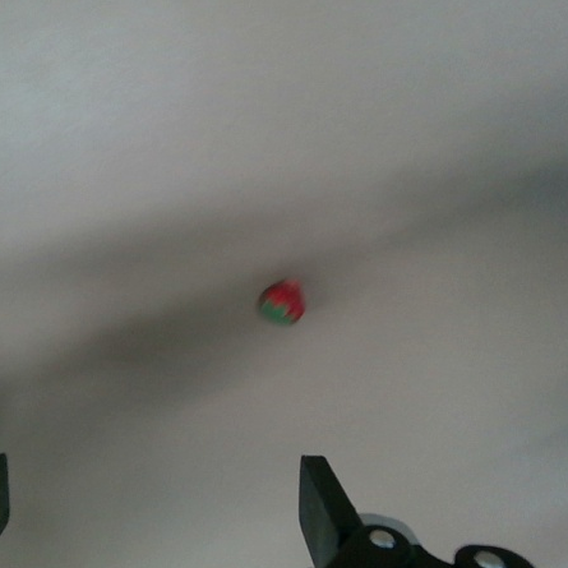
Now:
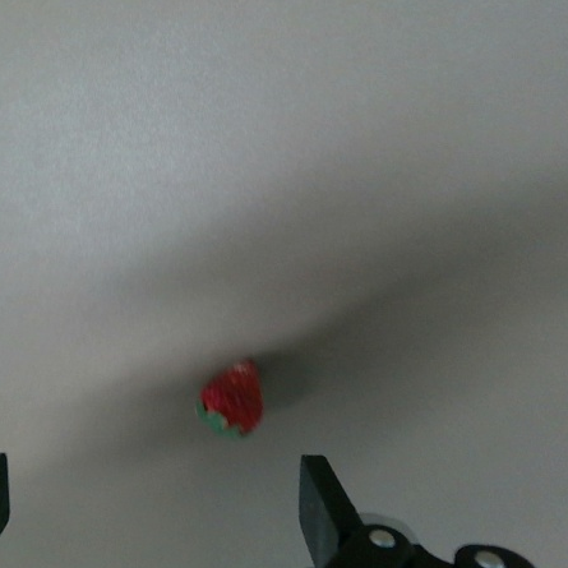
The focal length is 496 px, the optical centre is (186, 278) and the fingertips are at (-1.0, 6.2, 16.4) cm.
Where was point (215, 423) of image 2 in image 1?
[277, 312]
